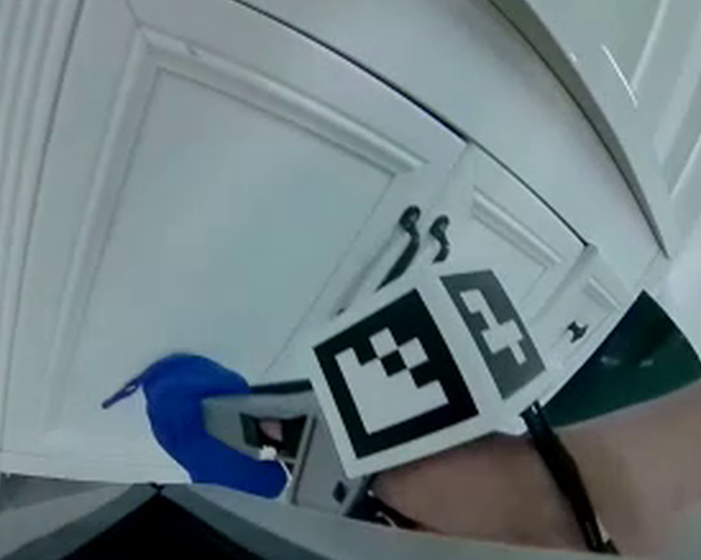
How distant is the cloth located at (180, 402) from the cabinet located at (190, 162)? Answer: approx. 173 mm
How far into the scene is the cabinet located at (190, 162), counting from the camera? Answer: approx. 227 mm
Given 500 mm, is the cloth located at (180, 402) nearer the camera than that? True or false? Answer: true
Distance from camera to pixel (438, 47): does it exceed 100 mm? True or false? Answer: true
